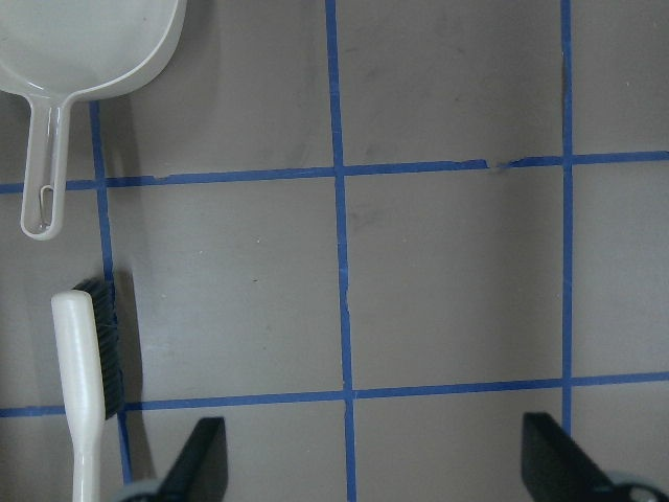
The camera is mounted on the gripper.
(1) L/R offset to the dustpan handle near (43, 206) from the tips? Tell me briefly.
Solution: Probably 268mm left.
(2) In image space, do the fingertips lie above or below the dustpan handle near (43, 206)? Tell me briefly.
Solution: The fingertips appear below the dustpan handle near (43, 206) in the frame.
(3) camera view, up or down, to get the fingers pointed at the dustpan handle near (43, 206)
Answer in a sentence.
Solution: The answer is up.
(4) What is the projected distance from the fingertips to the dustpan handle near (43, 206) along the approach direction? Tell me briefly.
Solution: Around 264mm forward.
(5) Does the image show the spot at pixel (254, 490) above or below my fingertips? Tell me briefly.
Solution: The spot at pixel (254, 490) appears below the fingertips in the image.
